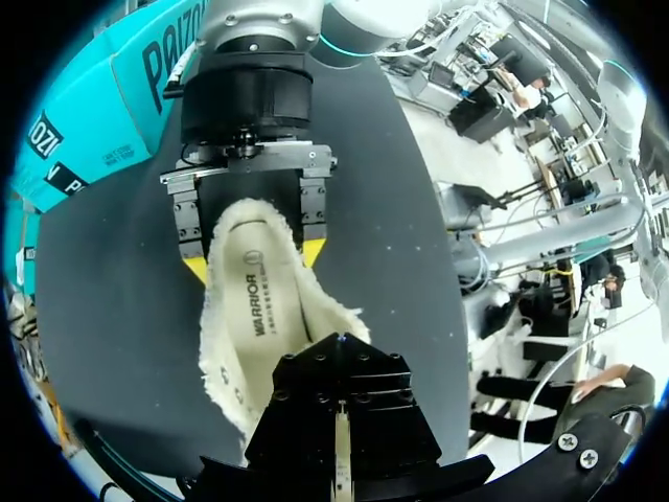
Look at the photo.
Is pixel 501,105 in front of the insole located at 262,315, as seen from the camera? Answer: Nope.
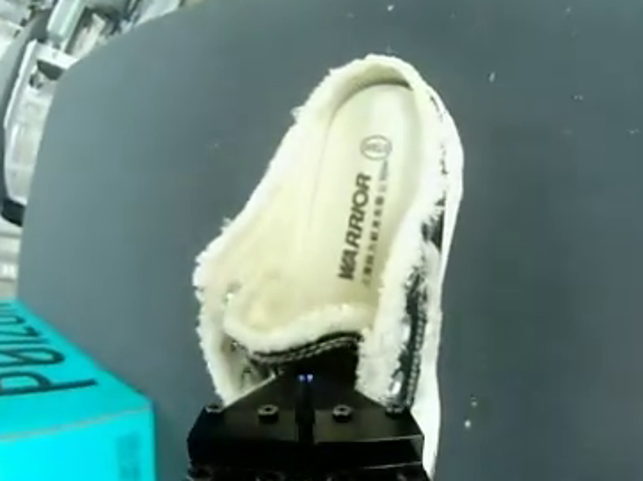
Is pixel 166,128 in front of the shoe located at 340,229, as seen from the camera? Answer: Nope.
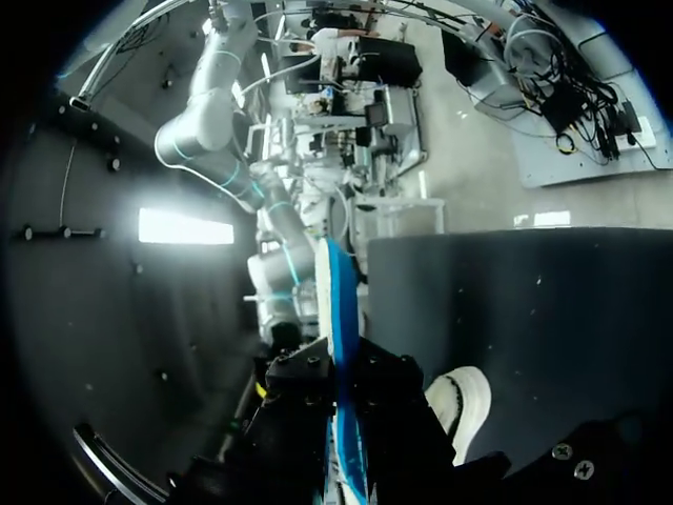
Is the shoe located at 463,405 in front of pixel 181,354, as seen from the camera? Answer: Yep.
